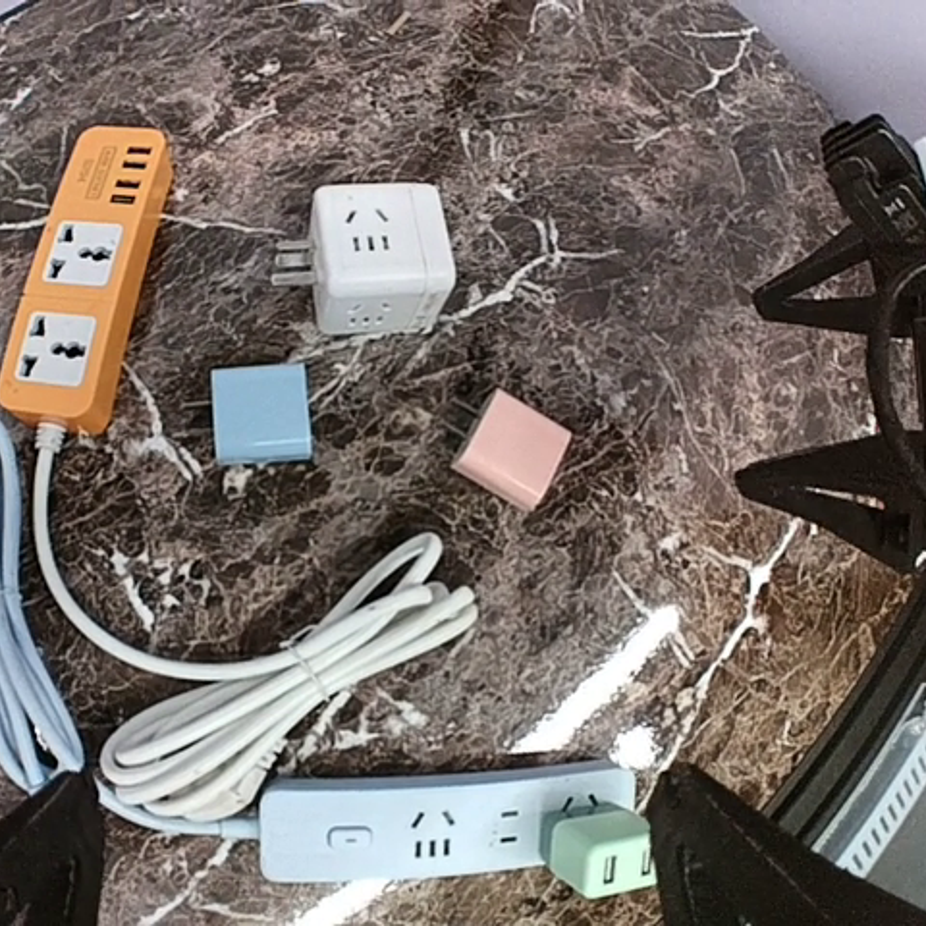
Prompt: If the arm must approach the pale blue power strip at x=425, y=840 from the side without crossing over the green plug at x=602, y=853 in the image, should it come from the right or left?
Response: left

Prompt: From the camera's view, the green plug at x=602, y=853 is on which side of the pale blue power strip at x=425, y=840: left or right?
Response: right

